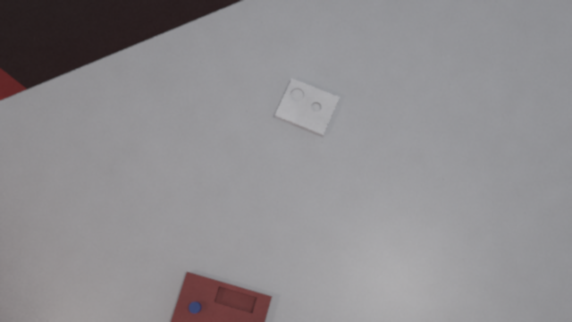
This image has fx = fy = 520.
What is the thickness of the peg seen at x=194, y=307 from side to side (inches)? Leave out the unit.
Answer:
0.5
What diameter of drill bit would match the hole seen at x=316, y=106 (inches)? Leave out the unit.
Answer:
0.5
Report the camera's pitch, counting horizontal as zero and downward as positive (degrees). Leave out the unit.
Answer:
76
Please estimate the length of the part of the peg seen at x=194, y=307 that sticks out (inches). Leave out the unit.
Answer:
0.4
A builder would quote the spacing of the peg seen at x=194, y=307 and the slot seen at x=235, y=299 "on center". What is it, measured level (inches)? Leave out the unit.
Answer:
1.7
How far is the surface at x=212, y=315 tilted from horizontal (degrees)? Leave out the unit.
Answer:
0
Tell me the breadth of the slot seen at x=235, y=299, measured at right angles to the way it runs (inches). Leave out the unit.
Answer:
0.7
